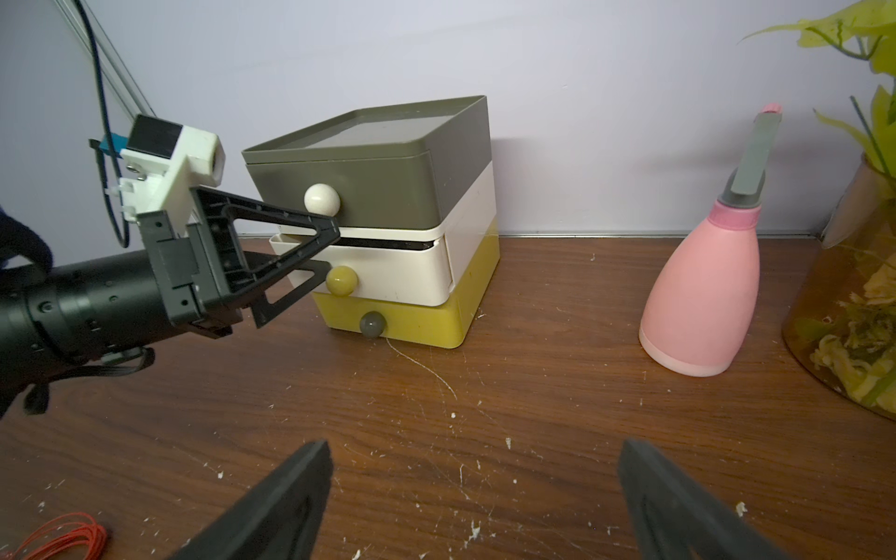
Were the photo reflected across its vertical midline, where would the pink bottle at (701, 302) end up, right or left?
left

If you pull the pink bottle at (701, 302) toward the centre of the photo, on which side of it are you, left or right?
left

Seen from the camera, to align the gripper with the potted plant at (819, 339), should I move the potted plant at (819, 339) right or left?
left

